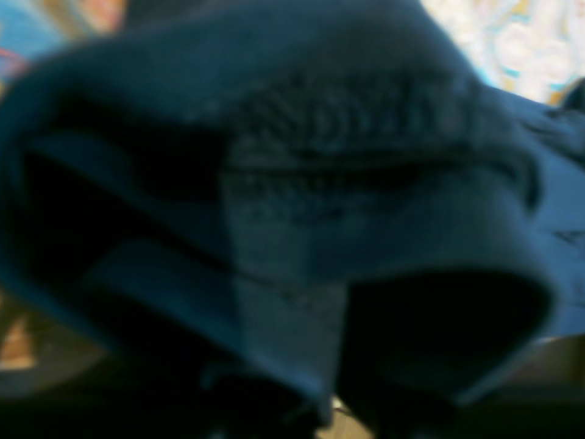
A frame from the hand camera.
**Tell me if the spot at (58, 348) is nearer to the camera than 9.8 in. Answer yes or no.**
yes

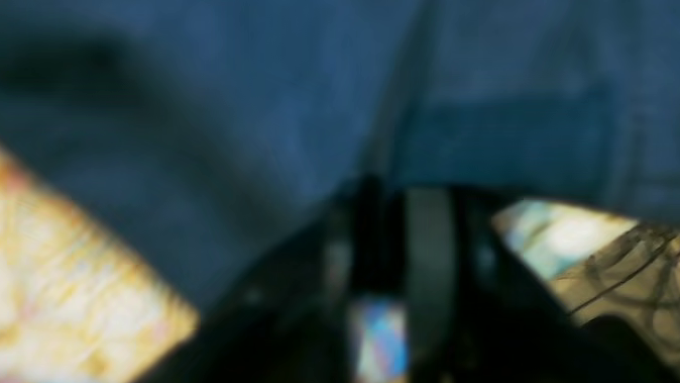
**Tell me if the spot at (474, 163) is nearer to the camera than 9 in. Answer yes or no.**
yes

